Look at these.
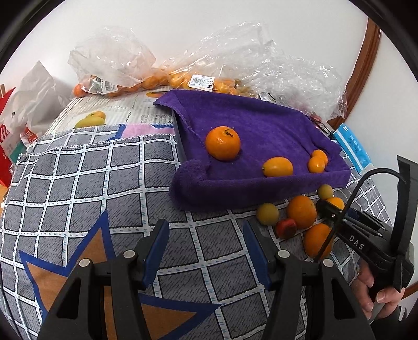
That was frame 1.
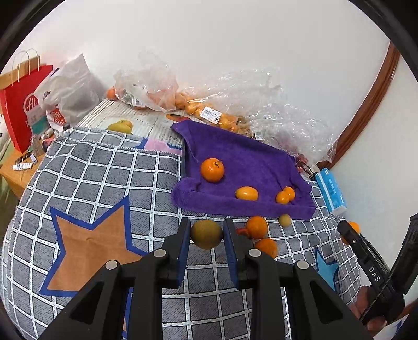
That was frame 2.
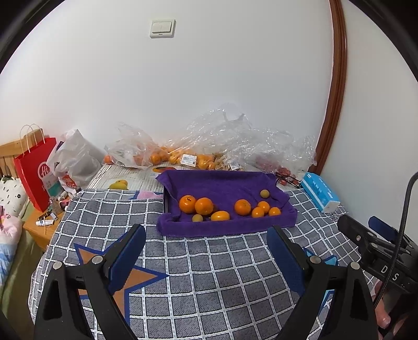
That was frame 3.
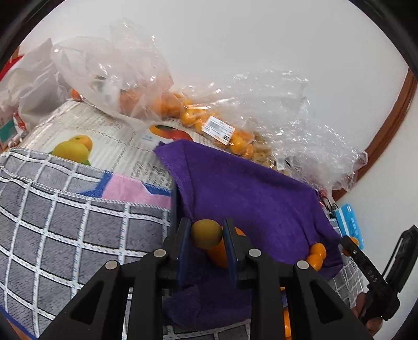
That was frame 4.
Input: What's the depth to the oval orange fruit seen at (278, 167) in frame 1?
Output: 18.3 cm
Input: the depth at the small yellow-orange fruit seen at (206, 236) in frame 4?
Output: 11.0 cm
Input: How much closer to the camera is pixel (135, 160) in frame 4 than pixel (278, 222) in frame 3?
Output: 16.4 cm
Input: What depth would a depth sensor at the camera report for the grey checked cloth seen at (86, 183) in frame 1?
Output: 14.3 cm
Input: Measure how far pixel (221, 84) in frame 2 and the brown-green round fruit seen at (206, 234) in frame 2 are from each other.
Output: 43.2 cm
